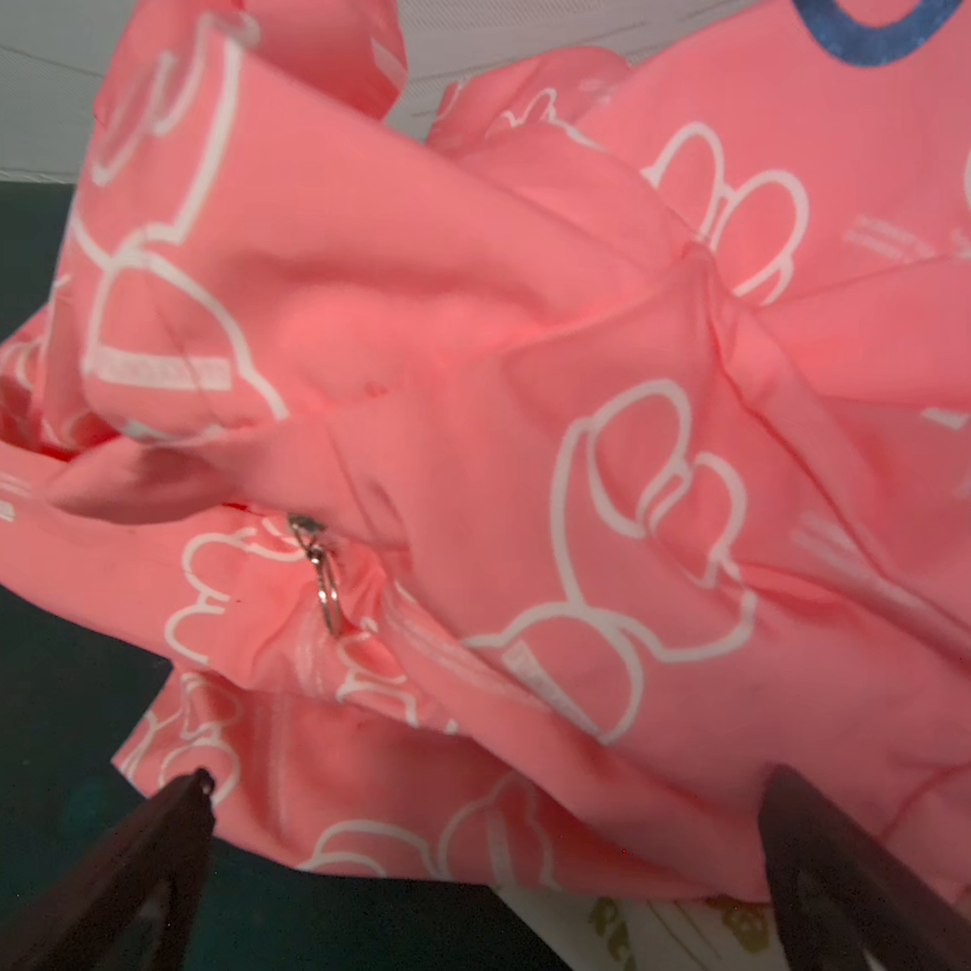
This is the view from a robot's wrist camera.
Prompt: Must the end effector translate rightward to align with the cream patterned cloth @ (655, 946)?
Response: Yes

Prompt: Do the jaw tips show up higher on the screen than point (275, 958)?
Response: Yes

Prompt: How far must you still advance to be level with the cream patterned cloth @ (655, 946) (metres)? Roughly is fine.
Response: Approximately 0.01 m

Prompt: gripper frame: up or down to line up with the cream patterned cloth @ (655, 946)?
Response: Down

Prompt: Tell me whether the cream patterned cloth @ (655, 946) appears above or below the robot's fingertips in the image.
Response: Below

